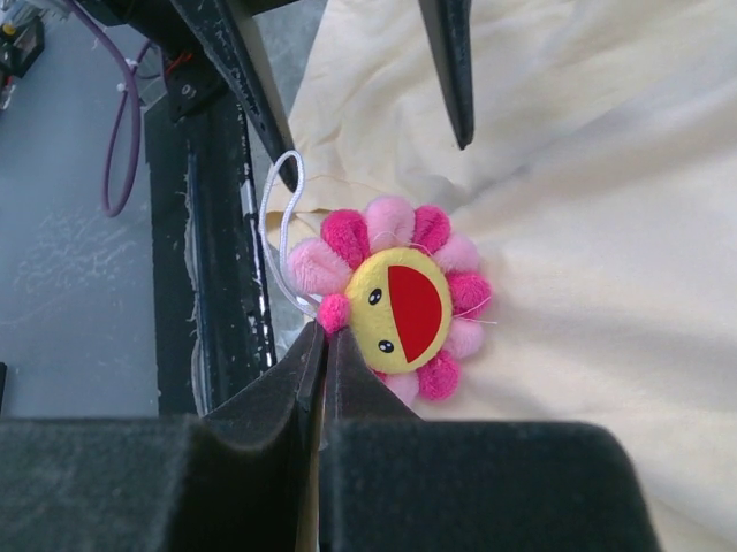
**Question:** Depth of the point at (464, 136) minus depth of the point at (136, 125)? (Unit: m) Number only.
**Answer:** -0.316

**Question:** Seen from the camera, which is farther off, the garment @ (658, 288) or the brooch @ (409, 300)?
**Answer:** garment

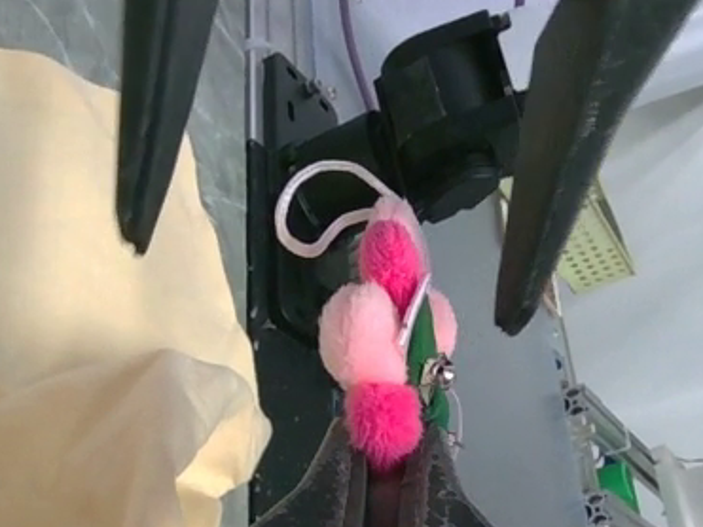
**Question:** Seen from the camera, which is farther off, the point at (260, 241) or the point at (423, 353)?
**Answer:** point at (260, 241)

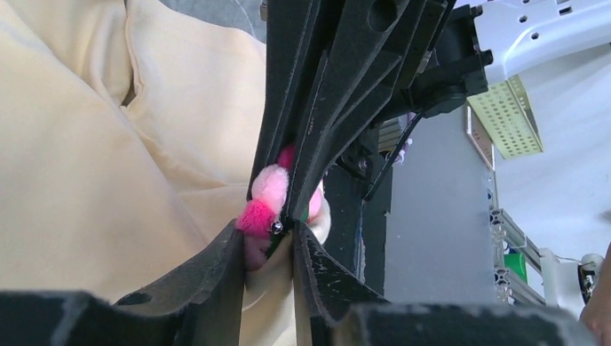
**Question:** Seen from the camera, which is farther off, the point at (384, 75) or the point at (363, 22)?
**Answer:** point at (384, 75)

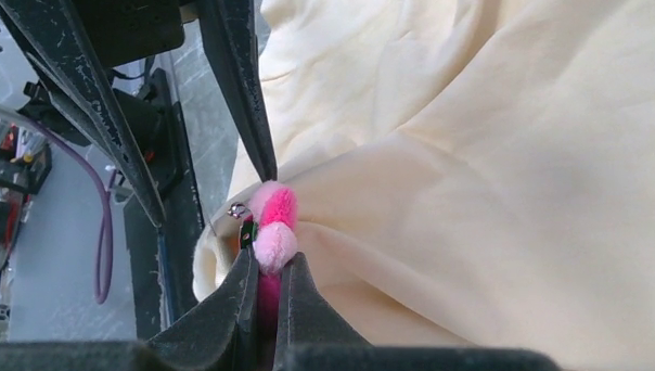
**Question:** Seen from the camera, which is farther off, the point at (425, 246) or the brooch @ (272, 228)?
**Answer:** point at (425, 246)

